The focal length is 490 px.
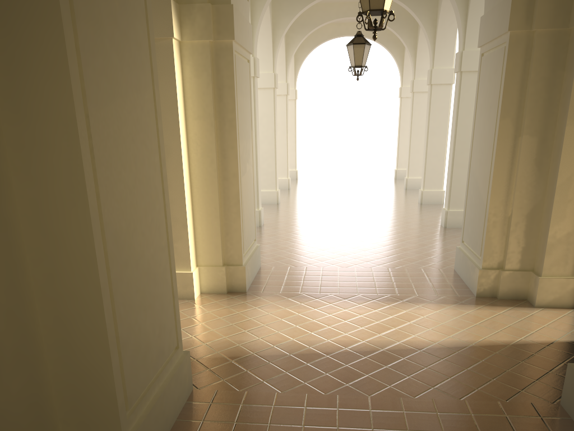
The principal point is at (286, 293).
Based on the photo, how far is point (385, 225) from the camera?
495 inches

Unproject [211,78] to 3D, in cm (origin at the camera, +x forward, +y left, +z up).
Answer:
(673, 103, 295)

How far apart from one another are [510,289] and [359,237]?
4.59m

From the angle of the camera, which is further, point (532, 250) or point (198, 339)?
point (532, 250)

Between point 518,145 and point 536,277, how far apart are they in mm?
1837

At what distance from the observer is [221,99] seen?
22.6 feet

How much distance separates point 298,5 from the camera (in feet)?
47.3

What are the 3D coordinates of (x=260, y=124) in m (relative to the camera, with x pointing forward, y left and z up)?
(15.57, 0.84, 5.35)

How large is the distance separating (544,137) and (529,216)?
105cm

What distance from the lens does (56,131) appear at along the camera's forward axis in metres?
2.77

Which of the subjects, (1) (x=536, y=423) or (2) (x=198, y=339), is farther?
(2) (x=198, y=339)

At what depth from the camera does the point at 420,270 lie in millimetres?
8757

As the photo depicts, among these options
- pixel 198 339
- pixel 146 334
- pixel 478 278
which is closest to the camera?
pixel 146 334

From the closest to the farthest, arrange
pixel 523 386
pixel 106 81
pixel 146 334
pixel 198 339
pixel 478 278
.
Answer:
1. pixel 106 81
2. pixel 146 334
3. pixel 523 386
4. pixel 198 339
5. pixel 478 278

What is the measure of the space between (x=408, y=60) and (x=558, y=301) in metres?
17.7

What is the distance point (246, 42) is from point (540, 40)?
4.05 m

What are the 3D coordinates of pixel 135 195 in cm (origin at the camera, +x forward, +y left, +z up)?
(356, 109, 72)

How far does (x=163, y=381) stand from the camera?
13.8 feet

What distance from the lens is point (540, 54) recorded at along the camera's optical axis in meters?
6.23

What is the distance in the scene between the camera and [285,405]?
15.1 ft

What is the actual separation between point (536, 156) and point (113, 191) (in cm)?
578

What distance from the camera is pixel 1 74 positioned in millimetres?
2697

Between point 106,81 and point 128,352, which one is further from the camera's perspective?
point 128,352
